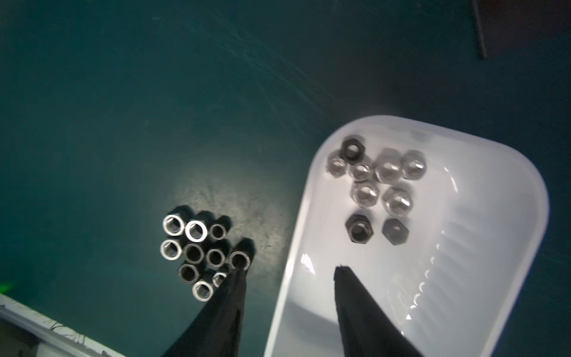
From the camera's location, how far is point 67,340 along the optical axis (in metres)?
0.252

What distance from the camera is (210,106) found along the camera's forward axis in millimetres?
202

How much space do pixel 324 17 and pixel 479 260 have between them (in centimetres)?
25.4

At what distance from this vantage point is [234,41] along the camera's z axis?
19.2cm

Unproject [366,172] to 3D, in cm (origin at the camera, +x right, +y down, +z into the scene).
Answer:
(7.9, -0.2, 19.2)

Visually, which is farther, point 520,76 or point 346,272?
point 520,76

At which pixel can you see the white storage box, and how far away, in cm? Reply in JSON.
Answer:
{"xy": [494, 216], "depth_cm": 17.1}

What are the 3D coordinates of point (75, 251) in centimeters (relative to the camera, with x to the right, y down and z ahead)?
(-24.4, 8.4, 23.3)

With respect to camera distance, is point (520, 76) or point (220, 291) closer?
point (220, 291)

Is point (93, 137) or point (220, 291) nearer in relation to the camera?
point (220, 291)

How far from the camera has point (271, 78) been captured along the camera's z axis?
0.194 metres

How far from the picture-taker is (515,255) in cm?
16.0

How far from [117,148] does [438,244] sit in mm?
347

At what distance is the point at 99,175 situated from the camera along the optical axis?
8.61 inches

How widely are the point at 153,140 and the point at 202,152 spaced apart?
0.054m

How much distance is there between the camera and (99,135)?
21.3 cm

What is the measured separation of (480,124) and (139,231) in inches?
14.36

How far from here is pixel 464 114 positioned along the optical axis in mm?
187
